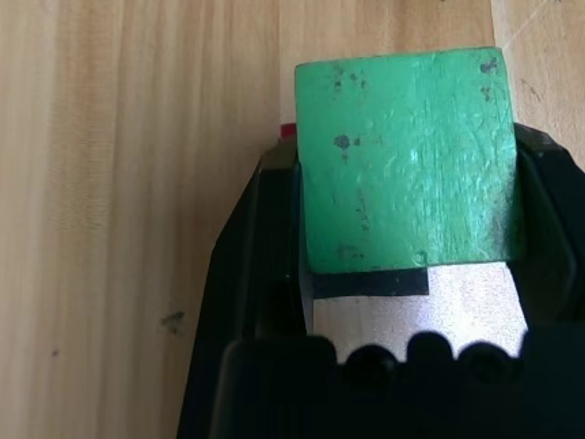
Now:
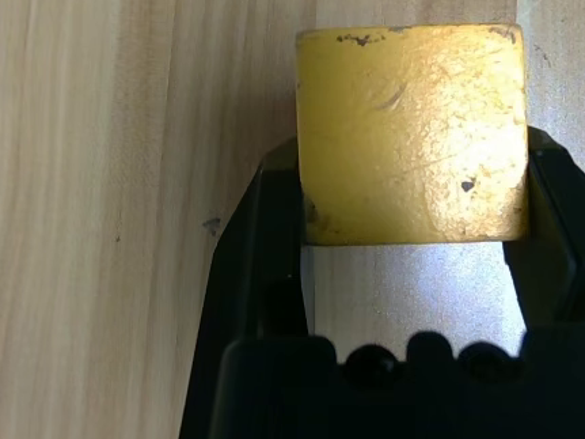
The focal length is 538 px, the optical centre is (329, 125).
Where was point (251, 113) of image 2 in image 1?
[213, 181]
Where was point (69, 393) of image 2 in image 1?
out of view
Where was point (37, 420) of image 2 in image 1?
out of view
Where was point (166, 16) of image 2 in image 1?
[108, 80]
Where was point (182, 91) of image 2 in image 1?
[130, 163]
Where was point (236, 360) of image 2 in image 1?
on the gripper
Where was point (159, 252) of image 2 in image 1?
[109, 362]
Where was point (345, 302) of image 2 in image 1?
hidden
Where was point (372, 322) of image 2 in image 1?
hidden
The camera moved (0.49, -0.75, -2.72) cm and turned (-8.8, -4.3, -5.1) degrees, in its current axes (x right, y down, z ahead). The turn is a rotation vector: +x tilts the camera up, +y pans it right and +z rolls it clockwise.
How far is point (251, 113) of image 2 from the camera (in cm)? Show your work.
Same point in image 1: (213, 181)
Lens distortion: small
Corrected for the turn = (213, 181) rotated by (8.8, 4.3, 5.1) degrees = (254, 89)
Parallax in y = 89 - 113 = -24 px
Pixels from centre = 89 - 125 = -36 px
Depth = (focal length * move down - pixels from centre * move ahead) / parallax = (538 * (-0.75) - (-36) * (-2.72)) / (-24) = (-403.5 - 97.92) / (-24) = -501.42 / (-24) = 20.9 cm
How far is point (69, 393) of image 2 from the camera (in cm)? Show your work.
Same point in image 1: out of view, so can't triangulate
Estimated depth: about 20.7 cm
